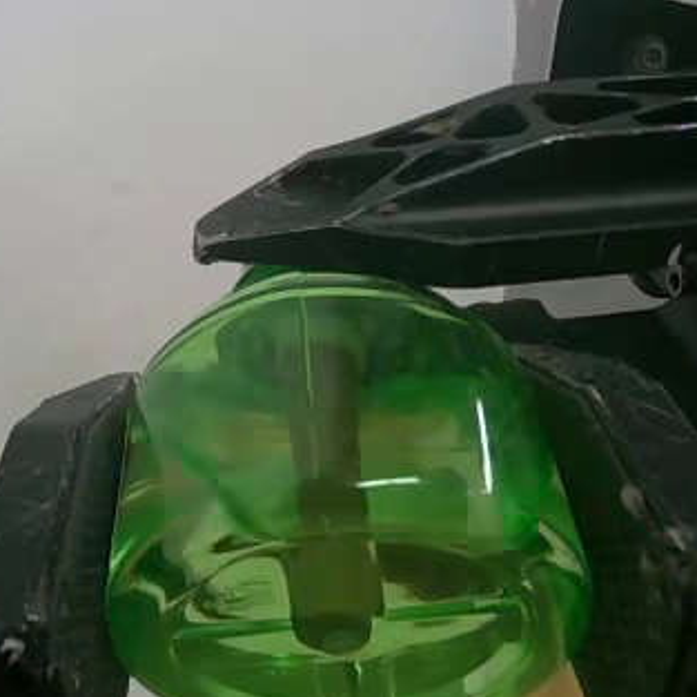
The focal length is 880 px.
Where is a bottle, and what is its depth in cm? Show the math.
Position in the image: (346, 548)
Opposite edges: (124, 482), (575, 536)
Apparent size = sqrt((575 - 124)^2 + (536 - 482)^2) = 454 px
Real size: about 4.1 cm
Distance = focal length * real size / apparent size = 880 * 4.1 / 454 = 7.9 cm
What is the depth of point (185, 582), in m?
0.075
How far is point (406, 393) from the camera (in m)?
0.082
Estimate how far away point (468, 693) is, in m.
0.082
